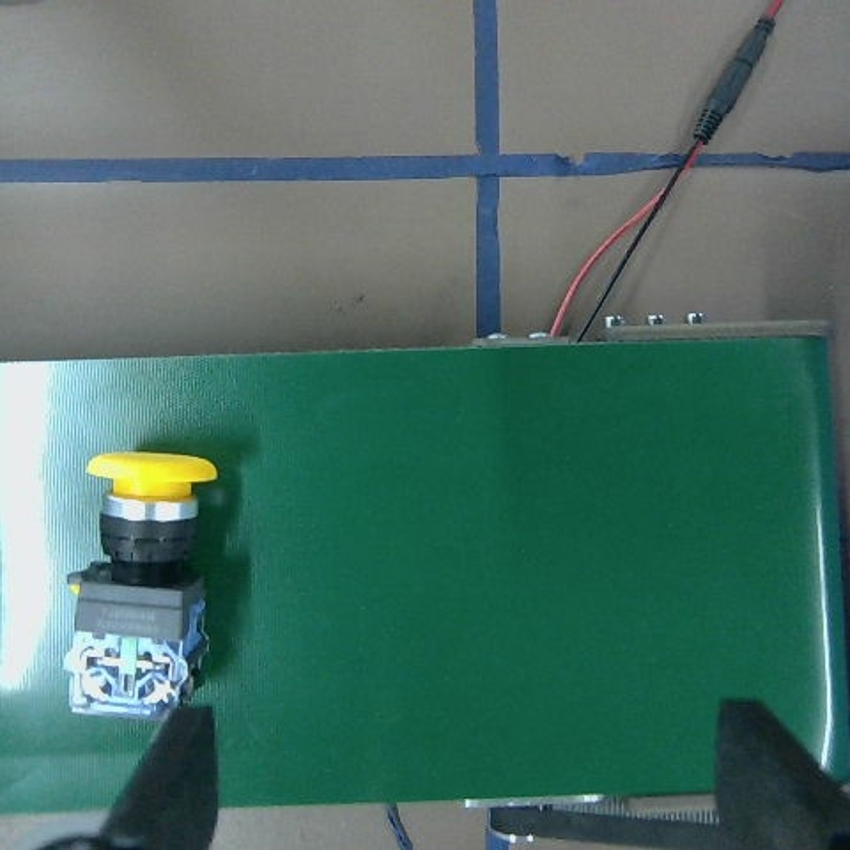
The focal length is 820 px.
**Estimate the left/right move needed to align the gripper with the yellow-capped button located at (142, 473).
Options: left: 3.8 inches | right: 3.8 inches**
left: 3.8 inches

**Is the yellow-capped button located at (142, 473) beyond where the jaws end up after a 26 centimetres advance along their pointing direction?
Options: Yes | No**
No

